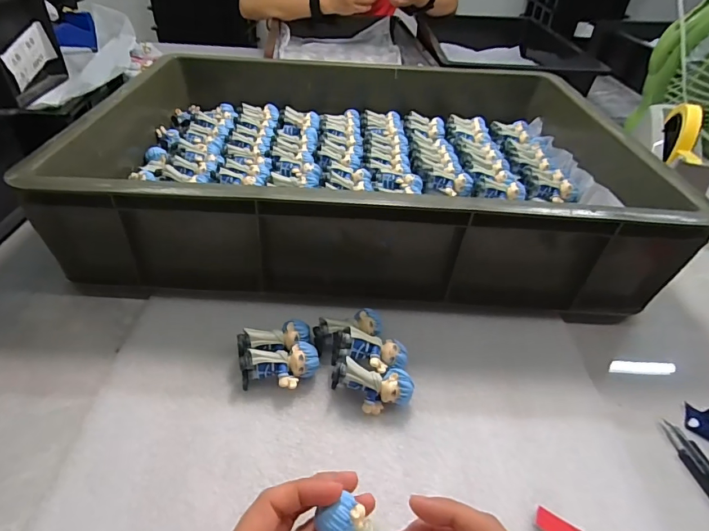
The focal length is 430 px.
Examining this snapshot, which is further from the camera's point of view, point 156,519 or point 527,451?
point 527,451

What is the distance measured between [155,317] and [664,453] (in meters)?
0.432

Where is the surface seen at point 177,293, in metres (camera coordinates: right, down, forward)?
(-0.177, 0.028, 0.416)

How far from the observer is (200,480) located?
28.9 centimetres

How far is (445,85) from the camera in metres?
0.713

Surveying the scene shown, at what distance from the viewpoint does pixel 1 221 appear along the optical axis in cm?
44.7

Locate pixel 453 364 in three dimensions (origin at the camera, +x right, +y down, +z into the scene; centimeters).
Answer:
(8.7, 8.8, 38.6)

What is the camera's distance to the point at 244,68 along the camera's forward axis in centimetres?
69.3

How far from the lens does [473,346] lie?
40.2cm

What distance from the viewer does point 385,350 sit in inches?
13.89

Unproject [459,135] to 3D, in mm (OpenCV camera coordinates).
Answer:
(151, -189, 631)

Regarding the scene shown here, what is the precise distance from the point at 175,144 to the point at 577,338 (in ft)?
1.727

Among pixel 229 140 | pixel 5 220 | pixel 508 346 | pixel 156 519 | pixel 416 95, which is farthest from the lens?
pixel 416 95

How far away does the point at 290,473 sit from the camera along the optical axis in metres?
0.298

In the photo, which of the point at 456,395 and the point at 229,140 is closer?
the point at 456,395

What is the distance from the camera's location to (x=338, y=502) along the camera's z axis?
0.237 metres

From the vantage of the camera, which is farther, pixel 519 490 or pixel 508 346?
pixel 508 346

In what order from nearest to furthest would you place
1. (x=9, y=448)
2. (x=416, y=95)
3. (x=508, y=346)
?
1. (x=9, y=448)
2. (x=508, y=346)
3. (x=416, y=95)

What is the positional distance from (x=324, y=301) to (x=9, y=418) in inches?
10.90

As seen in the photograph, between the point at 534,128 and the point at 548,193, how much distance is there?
0.177m

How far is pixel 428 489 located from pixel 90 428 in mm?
253

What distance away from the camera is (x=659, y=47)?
0.700 m

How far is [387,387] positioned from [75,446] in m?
0.235
